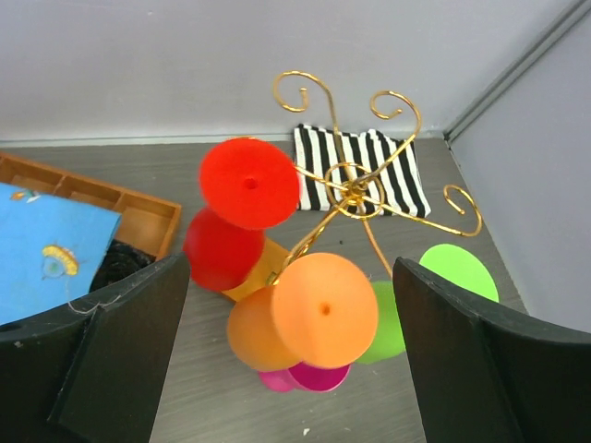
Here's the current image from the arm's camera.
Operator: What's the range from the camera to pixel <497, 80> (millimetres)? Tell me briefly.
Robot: The camera sees pixel <497, 80> at a depth of 776mm.
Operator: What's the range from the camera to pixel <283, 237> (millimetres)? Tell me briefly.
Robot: The camera sees pixel <283, 237> at a depth of 640mm.
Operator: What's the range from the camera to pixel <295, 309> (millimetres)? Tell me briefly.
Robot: The camera sees pixel <295, 309> at a depth of 232mm.
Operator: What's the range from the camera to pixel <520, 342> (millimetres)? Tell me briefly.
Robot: The camera sees pixel <520, 342> at a depth of 67mm.
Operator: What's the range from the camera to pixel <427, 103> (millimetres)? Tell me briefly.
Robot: The camera sees pixel <427, 103> at a depth of 798mm.
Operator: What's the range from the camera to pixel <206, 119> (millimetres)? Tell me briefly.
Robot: The camera sees pixel <206, 119> at a depth of 667mm.
